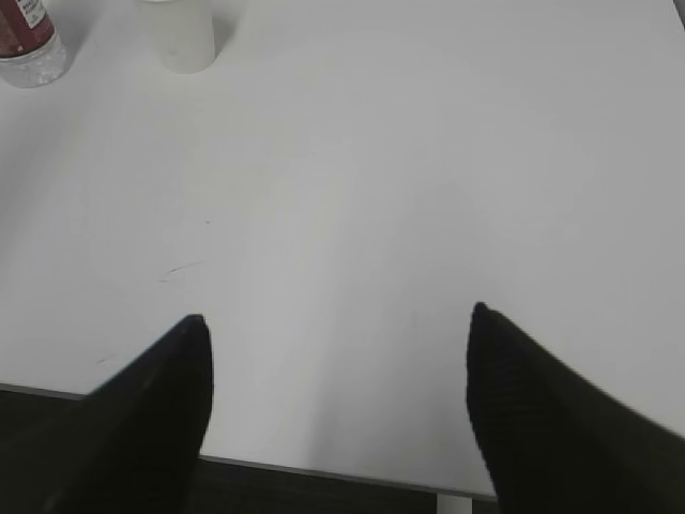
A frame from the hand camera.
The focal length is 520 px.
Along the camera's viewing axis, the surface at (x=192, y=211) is 40.9 cm out.
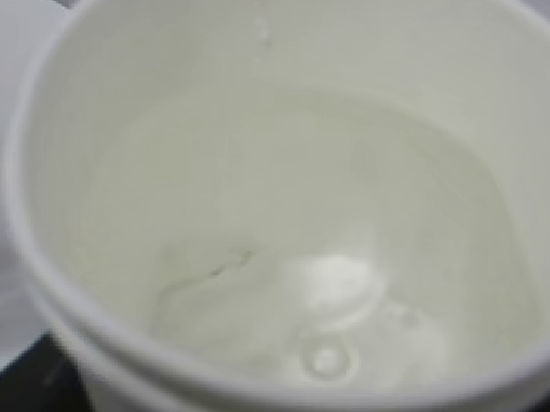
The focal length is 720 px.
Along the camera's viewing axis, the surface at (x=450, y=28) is 10.4 cm out.
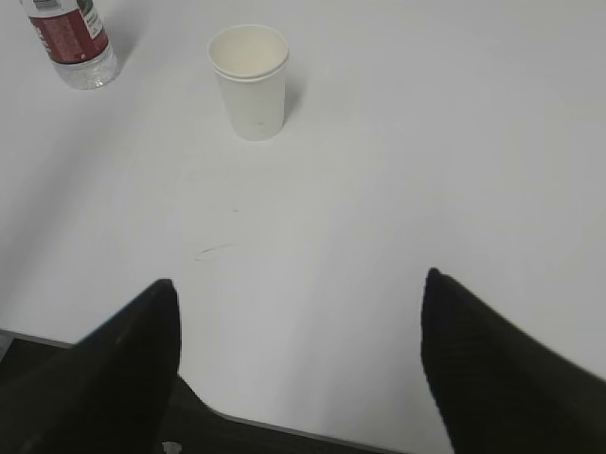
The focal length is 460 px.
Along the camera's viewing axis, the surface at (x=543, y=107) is 48.4 cm out.
